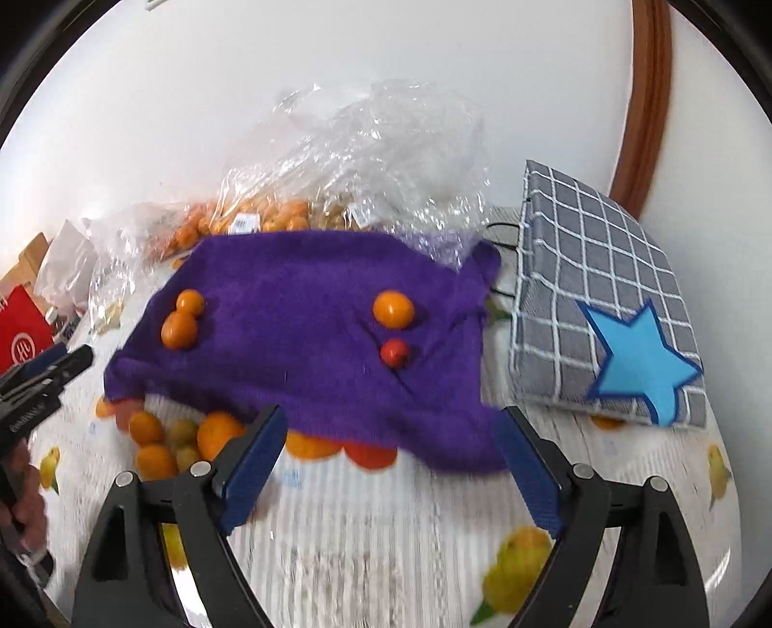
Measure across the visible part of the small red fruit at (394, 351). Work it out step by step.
Actual size ≈ 2.2 cm
Endpoints: (386, 365), (402, 340)
Size in pixels = sqrt((402 - 386)^2 + (365 - 340)^2) = 30 px
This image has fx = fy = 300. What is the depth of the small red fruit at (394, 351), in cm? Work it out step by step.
Distance from the camera = focal length * actual size / size in pixels = 300 * 2.2 / 30 = 22.0 cm
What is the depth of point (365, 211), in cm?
34.5
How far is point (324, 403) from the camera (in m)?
0.180
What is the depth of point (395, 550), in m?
0.147
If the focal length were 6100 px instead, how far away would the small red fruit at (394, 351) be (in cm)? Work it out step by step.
Distance from the camera = focal length * actual size / size in pixels = 6100 * 2.2 / 30 = 447.3 cm
